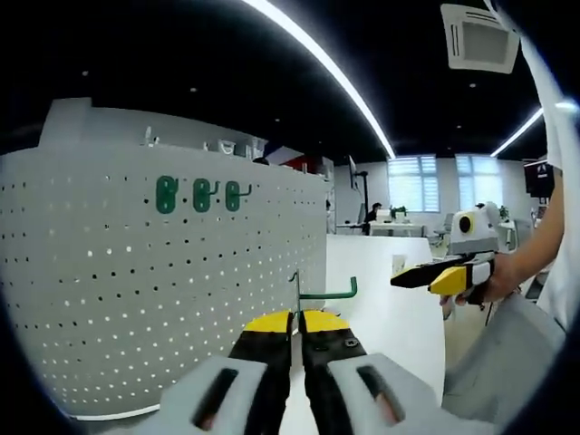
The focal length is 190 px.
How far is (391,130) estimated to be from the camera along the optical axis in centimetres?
362.1

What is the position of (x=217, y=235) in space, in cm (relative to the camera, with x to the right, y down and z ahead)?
(-10.3, 1.9, 25.2)

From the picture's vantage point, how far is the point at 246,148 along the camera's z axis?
2677mm

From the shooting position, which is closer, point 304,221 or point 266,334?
point 266,334

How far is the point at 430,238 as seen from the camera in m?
4.485

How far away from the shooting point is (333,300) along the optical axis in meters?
0.575

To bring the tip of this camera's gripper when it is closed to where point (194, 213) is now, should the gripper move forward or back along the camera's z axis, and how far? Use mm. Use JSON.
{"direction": "forward", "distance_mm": 98}

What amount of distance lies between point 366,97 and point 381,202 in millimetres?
3439

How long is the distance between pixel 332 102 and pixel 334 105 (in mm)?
91

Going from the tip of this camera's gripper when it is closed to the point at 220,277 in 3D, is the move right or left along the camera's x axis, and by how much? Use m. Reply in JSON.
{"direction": "left", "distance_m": 0.101}

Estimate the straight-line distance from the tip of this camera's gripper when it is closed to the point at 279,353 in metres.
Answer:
0.062

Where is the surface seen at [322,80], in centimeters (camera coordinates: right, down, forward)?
(41.6, -198.1, 214.1)

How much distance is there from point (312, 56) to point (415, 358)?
2425mm

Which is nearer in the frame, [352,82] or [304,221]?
[304,221]

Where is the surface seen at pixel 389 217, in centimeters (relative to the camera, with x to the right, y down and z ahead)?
(201.6, -7.0, 364.7)

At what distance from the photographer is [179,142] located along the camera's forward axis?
91.45 inches

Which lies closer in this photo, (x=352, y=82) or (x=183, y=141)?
(x=352, y=82)

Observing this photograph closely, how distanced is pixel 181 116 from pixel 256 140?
1.340 meters

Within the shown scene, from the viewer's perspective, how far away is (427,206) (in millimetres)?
4651

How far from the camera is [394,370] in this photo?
0.045m

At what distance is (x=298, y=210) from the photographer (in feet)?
1.333

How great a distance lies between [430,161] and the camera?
14.878 ft

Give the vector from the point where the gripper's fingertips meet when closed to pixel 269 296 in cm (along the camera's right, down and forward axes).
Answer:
(-4.0, 9.1, 21.4)

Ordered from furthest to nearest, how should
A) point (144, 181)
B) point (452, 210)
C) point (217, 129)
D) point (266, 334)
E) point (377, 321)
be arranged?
point (452, 210) → point (217, 129) → point (377, 321) → point (144, 181) → point (266, 334)

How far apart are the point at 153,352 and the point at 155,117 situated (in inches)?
119.54

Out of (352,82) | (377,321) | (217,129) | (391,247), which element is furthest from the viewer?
(217,129)

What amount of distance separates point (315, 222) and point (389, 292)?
39.5cm
